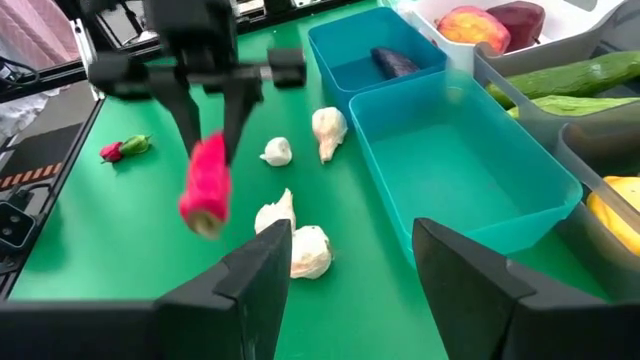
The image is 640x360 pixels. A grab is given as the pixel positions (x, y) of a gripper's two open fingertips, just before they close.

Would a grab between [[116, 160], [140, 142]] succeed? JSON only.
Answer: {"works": false, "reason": "finger_hits_object"}

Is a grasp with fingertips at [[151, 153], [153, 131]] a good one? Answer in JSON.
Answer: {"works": false, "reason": "slips"}

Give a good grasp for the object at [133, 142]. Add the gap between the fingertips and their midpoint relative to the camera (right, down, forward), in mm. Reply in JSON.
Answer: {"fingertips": [[101, 165], [155, 137]], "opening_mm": 81, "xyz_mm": [-273, -42, 465]}

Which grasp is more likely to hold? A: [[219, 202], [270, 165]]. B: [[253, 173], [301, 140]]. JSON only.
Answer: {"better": "B", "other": "finger_hits_object"}

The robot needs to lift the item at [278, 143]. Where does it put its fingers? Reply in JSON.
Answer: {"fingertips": [[259, 160], [300, 154]]}

